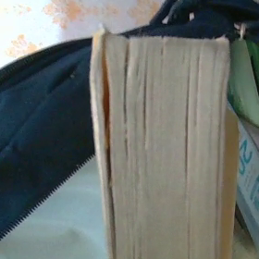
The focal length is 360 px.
(1) Checking: how far is the spot at (215, 92) from my camera right now? Roughly is fine. Reply in plain English.
Solution: Its depth is about 5 cm.
(2) From where this photo was taken, how far away is the spot at (0, 166)? Roughly is fine. Reply in plain English.
Solution: 19 cm, roughly.
(3) What's the camera depth reading for the spot at (257, 235)? Roughly is fine. Reply in plain English.
Solution: Looks like 32 cm.
(4) Estimate depth: the spot at (16, 205). Roughly is fine. Reply in plain English.
Solution: Roughly 19 cm.
(5) Which lies at a shorter distance from the camera: the spot at (63, 98) or the spot at (3, 12)? Reply in plain English.
Solution: Pretty sure it's the spot at (63, 98).
(6) Let me know the depth of the spot at (197, 159). Roughly is fine. Reply in plain English.
Solution: Its depth is about 5 cm.
